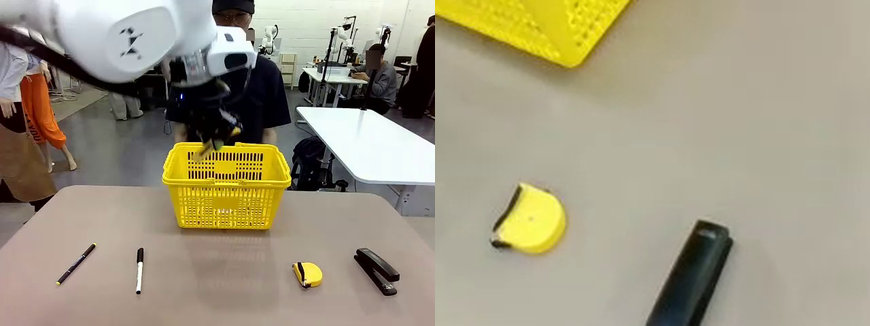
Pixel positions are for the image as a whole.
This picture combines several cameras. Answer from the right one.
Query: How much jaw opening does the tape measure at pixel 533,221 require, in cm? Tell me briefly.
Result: About 5.9 cm, judging by the image.
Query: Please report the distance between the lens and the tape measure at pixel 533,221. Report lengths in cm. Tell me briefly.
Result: Depth: 62.5 cm.
